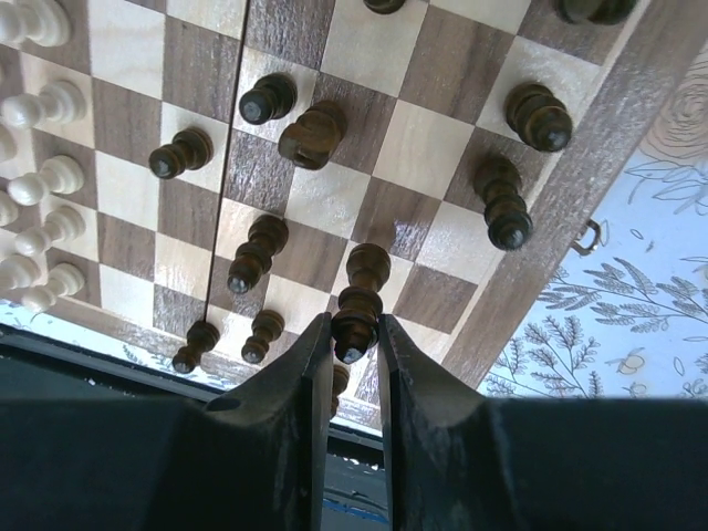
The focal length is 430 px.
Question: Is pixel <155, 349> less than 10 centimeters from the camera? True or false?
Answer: false

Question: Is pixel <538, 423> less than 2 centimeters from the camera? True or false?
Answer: false

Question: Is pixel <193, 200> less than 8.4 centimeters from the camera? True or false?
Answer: false

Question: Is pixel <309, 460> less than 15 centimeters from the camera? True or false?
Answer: true

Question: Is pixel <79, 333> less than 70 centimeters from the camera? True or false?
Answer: true

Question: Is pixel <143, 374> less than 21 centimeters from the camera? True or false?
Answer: false

